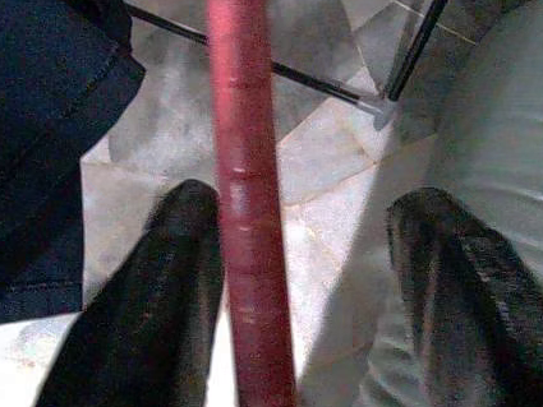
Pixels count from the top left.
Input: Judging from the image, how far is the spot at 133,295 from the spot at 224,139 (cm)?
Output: 2.8 cm
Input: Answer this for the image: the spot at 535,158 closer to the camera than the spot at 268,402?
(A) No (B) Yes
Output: (A)
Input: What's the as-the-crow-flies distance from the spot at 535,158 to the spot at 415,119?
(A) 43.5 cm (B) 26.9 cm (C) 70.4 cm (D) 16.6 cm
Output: (A)
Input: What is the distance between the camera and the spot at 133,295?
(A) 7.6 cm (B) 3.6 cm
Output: (A)
